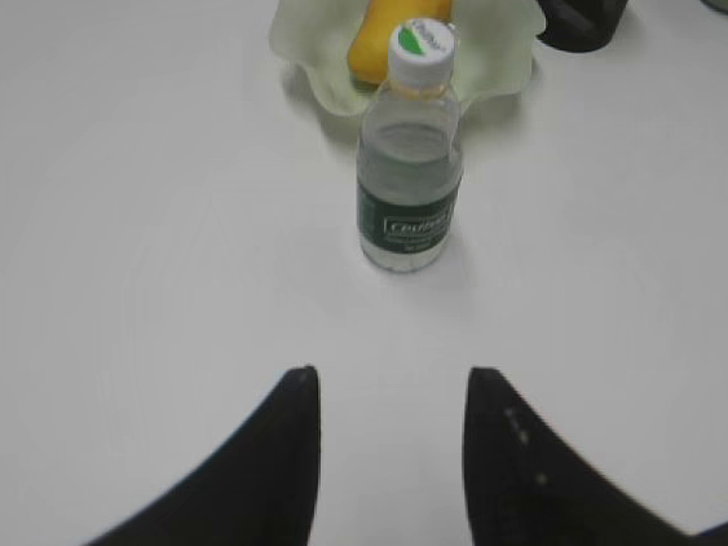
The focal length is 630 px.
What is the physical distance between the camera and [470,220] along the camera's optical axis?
446 millimetres

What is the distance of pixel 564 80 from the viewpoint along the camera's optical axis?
1.709 ft

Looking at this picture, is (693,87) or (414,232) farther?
(693,87)

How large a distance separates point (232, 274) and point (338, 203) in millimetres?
90

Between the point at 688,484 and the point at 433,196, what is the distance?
21.3 cm

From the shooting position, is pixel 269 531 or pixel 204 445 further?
pixel 204 445

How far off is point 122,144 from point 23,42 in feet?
0.502

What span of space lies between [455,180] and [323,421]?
0.158 metres

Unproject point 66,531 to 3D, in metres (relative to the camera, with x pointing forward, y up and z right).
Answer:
(0.342, -0.133, -0.154)

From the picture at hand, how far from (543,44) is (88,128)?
1.246 ft

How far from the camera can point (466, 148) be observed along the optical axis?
1.579 feet

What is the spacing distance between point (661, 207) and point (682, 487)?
7.69 inches

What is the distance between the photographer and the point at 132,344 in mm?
395

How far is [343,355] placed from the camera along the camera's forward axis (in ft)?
1.290

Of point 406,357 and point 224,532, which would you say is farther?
point 406,357

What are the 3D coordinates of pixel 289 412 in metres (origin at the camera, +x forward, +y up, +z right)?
(0.099, -0.021, -0.011)

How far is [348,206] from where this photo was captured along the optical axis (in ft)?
1.482

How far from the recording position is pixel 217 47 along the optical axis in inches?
21.11

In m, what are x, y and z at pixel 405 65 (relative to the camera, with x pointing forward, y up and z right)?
(0.291, 0.096, 0.019)

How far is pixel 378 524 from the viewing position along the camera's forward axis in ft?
1.130

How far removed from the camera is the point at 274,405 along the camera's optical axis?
0.333 ft

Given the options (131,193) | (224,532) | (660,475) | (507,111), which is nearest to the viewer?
(224,532)

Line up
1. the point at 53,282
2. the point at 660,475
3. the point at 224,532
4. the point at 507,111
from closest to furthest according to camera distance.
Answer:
the point at 224,532, the point at 660,475, the point at 53,282, the point at 507,111
